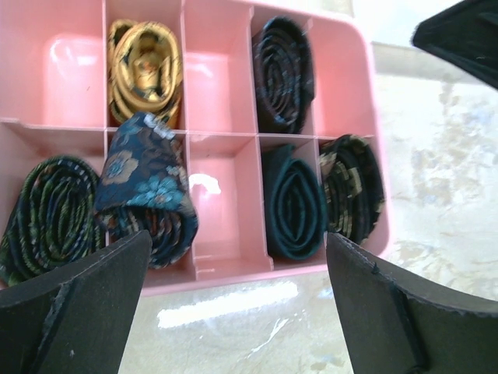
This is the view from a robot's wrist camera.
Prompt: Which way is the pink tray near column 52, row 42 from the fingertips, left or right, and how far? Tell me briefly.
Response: About 174 mm left, I think.

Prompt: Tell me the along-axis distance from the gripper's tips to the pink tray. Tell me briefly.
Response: Roughly 202 mm.

